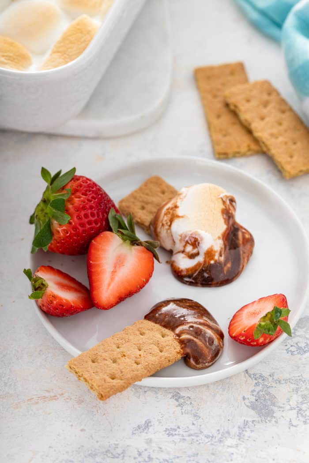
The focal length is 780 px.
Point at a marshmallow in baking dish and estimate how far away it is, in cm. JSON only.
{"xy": [71, 42], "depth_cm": 49.2}
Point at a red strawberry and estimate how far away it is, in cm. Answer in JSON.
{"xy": [118, 263], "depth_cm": 45.0}
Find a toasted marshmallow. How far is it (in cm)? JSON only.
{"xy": [203, 236], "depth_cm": 46.6}
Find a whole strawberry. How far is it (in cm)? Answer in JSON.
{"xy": [69, 213], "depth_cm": 45.4}
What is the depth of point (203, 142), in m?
0.57
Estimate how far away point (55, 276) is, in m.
0.45
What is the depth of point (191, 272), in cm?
46.9
